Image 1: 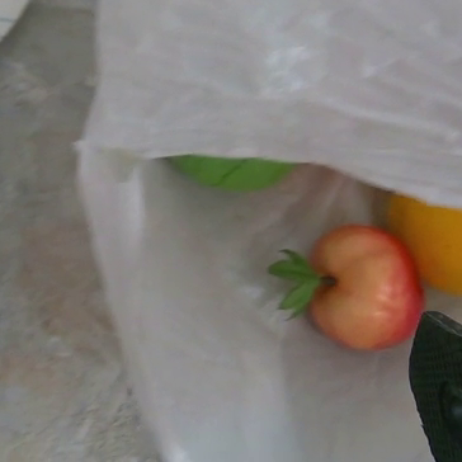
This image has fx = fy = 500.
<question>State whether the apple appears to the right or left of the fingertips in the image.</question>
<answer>Right.</answer>
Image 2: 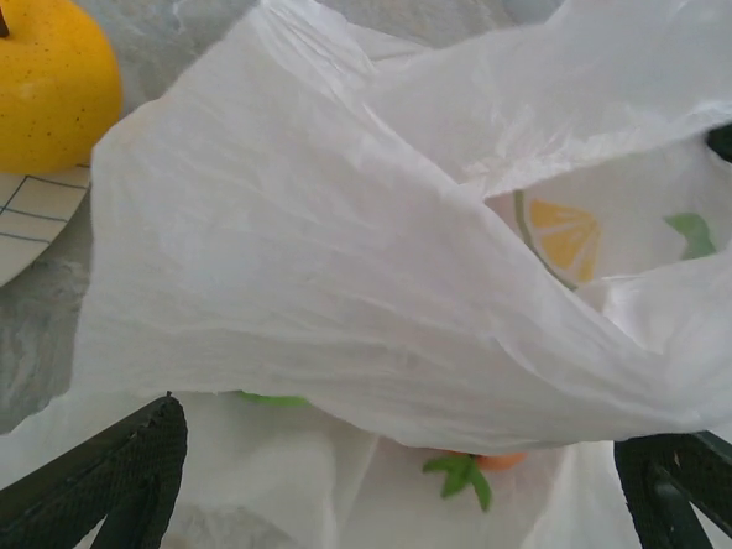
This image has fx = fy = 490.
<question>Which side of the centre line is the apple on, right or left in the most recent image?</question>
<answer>Left.</answer>
